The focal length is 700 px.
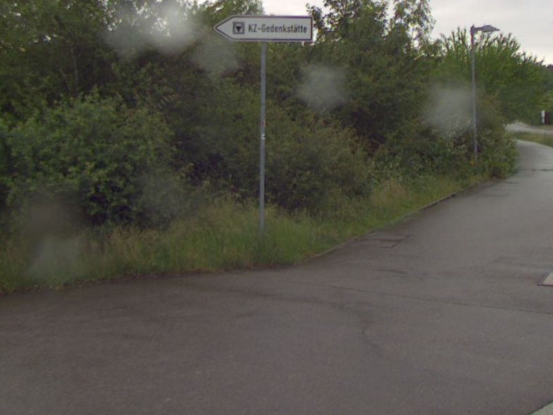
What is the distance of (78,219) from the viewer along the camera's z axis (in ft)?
32.4

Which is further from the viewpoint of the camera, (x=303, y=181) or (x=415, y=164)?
(x=415, y=164)

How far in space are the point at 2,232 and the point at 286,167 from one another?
4499 millimetres

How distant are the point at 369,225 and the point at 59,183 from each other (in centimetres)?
556

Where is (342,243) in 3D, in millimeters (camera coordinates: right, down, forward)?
(1014, 529, 11083)

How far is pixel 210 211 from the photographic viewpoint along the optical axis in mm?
10336

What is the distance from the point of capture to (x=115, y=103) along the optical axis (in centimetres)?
1194

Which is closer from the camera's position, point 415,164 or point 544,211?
point 544,211

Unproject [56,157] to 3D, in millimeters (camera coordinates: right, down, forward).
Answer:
(-3093, -683, 9743)

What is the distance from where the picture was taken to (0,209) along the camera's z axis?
1005cm

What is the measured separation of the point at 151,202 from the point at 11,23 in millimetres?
4912

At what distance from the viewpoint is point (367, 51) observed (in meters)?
20.0

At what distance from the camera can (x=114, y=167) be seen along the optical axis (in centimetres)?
981

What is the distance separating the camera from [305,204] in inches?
479

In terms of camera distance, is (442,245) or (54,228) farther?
(442,245)

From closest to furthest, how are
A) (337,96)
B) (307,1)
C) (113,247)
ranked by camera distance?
(113,247), (337,96), (307,1)

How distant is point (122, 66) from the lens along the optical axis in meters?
12.4

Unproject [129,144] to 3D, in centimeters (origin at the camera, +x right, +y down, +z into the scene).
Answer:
(-219, -89, 1029)

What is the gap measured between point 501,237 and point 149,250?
5.28 metres

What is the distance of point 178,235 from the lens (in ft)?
31.0

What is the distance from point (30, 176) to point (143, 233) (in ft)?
5.55

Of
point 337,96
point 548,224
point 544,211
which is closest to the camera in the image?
point 548,224

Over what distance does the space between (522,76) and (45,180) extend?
1439 inches
